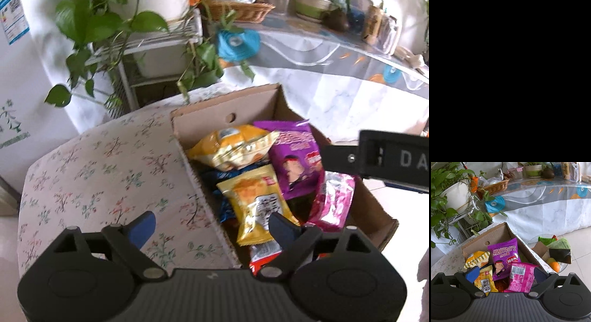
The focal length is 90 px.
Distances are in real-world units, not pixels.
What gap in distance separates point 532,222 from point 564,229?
0.939 feet

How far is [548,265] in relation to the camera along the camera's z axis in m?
0.301

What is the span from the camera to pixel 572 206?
0.469 m

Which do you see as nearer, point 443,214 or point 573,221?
point 443,214

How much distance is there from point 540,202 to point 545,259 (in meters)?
0.310

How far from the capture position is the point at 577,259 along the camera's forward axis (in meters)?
0.496

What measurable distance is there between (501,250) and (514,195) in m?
0.303

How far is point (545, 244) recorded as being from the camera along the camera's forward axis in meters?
0.501

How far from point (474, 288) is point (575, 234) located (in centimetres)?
80.7

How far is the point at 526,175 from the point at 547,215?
0.367 m

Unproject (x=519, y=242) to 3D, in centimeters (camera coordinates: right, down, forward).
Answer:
(2.6, 0.0, 28.3)

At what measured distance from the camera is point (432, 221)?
0.867 ft

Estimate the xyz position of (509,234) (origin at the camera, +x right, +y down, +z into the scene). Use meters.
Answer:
(-0.005, -0.028, 0.355)

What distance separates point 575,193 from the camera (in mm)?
398

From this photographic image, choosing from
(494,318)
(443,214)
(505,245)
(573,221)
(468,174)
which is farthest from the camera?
(573,221)

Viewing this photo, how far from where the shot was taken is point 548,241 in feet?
1.632

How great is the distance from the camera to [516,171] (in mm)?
489

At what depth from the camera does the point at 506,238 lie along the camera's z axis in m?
0.362

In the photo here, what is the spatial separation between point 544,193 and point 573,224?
36.8 cm

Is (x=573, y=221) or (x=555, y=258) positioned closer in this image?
(x=555, y=258)

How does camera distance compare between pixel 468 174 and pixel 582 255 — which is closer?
pixel 468 174

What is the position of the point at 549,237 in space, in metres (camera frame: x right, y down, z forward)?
(0.271, -0.036, 0.607)

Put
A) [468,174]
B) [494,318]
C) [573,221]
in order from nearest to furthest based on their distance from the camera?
1. [494,318]
2. [468,174]
3. [573,221]
